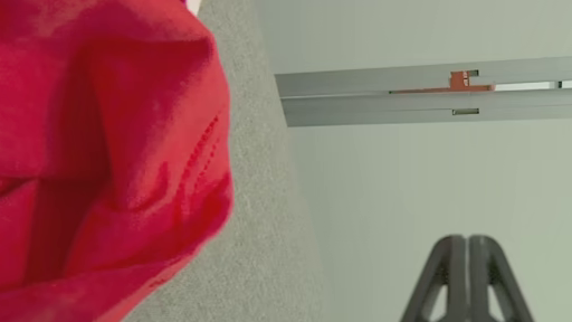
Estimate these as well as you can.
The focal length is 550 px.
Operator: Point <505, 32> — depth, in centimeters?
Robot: 62.5
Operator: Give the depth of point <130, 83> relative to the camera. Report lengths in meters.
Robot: 0.154
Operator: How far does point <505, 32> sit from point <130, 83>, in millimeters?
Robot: 570
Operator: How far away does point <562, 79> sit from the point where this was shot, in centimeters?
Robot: 62.0
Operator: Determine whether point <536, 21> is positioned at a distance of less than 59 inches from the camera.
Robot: Yes
